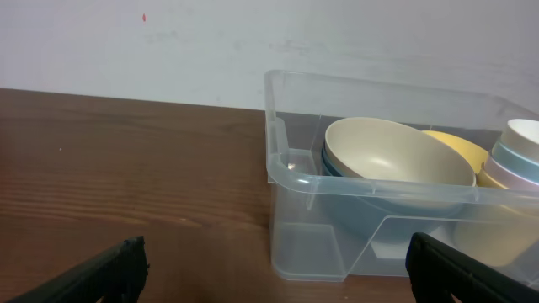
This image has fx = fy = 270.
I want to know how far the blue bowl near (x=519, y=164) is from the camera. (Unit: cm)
24.4
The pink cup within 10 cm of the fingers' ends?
nope
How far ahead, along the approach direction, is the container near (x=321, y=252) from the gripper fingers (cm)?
12.3
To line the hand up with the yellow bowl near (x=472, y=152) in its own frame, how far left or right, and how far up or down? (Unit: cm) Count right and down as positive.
30.6, 10.9
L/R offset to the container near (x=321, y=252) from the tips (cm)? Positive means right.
4.9
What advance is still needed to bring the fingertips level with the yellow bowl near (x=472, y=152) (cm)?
29.9
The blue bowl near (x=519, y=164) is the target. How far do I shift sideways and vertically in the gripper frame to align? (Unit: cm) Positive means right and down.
22.4, 4.5
